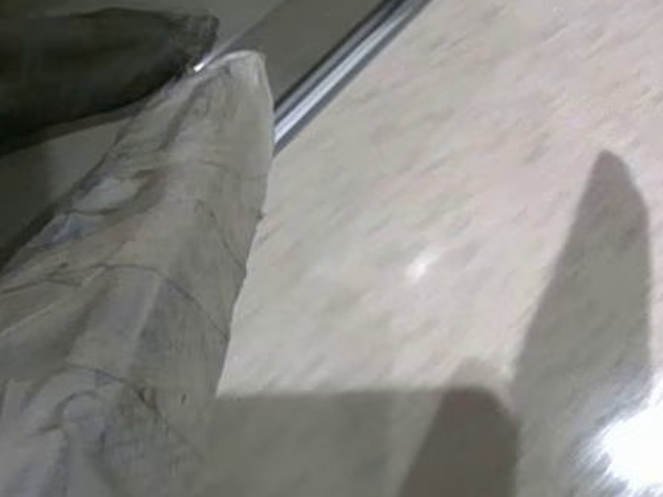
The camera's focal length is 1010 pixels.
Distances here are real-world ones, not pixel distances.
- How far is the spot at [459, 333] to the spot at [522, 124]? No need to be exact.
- 5 cm
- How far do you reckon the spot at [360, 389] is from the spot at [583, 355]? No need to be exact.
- 5 cm
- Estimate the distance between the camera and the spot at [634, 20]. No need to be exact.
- 23 cm
